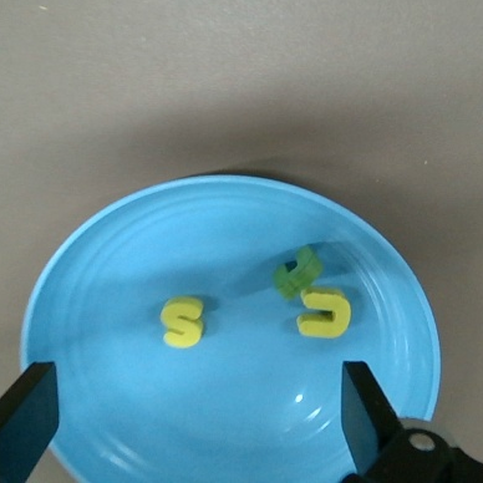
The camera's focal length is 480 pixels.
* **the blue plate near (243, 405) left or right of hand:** Right.
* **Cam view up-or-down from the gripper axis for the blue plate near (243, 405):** Down.
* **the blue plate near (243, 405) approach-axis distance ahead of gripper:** 82 mm.
